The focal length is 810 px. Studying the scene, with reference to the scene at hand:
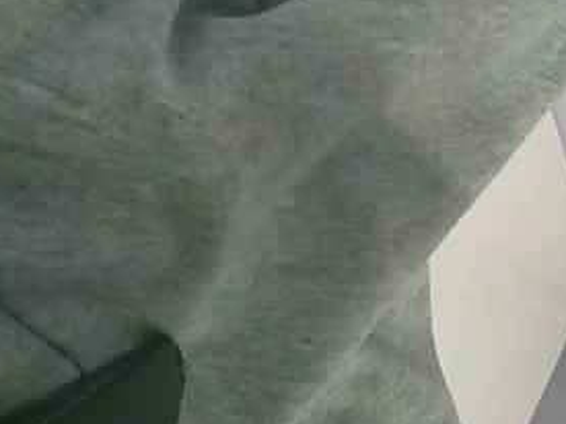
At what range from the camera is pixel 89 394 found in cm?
11.8

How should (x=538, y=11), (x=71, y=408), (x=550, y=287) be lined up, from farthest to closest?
(x=550, y=287), (x=538, y=11), (x=71, y=408)

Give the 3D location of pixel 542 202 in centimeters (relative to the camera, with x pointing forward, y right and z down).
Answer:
(30.0, 10.0, -0.4)

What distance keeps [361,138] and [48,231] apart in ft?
0.204

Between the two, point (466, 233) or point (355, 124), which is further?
point (466, 233)

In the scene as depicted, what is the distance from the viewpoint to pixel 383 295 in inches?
6.23

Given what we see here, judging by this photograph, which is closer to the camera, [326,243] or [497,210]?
[326,243]

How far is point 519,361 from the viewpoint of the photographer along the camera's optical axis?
1.104 ft

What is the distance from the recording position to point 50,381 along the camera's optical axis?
121 millimetres

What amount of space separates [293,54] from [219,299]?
46 mm

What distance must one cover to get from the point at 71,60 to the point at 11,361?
4.3 centimetres

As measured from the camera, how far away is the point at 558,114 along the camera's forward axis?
28.4cm

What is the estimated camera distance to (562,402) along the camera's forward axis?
1.496 feet

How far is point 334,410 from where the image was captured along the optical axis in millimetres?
181

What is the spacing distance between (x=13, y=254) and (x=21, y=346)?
13 millimetres

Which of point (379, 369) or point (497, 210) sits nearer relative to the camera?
point (379, 369)

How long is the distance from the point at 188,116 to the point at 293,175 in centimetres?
2.6

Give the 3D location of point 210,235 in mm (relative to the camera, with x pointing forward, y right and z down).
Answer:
(142, -12, 4)

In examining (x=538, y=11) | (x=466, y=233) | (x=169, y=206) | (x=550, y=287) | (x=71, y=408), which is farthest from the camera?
(x=550, y=287)

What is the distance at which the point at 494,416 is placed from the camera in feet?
1.074

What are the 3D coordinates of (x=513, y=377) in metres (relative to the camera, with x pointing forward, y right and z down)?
(0.335, 0.100, 0.072)

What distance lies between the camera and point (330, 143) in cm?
15.4

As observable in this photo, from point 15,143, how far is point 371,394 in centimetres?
10.3
